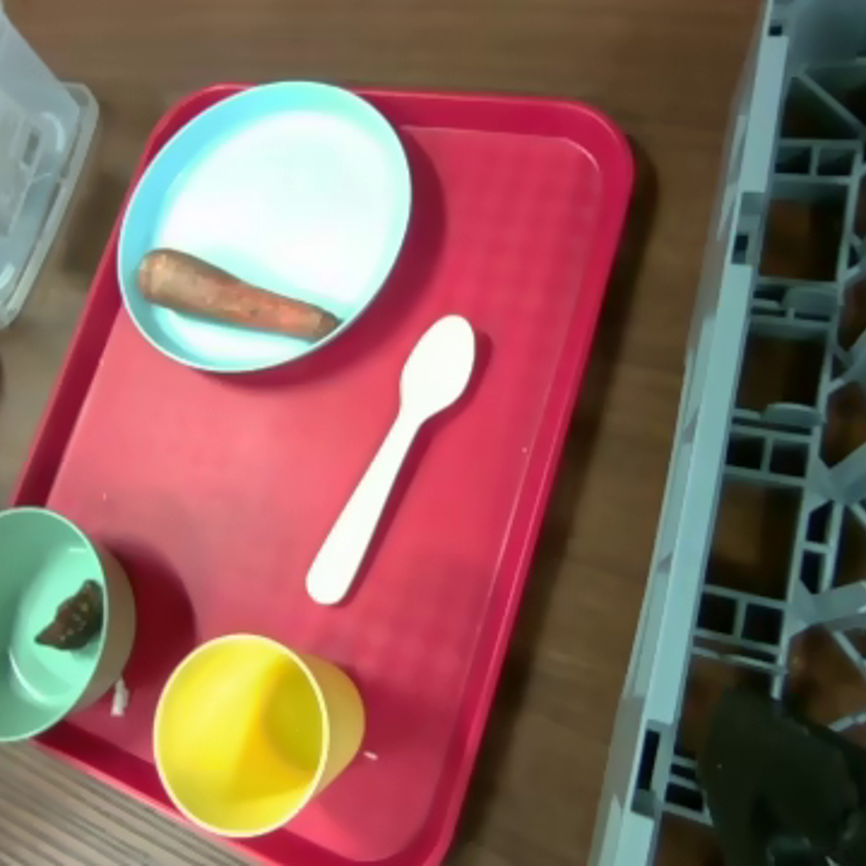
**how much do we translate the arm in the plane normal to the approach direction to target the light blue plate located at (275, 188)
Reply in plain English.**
Needs 1.4 inches to the left and 0.3 inches up to point at the light blue plate.

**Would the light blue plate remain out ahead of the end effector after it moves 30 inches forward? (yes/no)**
No

